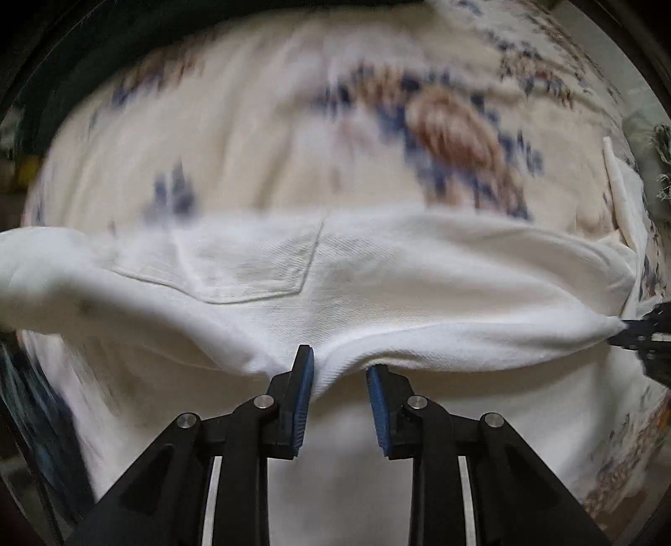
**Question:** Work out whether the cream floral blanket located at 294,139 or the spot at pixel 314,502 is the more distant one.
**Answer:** The cream floral blanket located at 294,139

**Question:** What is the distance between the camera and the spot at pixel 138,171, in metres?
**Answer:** Approximately 0.176 metres

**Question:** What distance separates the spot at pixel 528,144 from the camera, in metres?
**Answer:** Approximately 0.205 metres

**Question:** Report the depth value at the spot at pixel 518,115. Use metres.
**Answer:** Approximately 0.206 metres

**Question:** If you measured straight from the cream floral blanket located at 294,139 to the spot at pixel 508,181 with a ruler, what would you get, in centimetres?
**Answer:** Approximately 20.7 centimetres

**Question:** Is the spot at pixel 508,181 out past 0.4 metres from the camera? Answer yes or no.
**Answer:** No

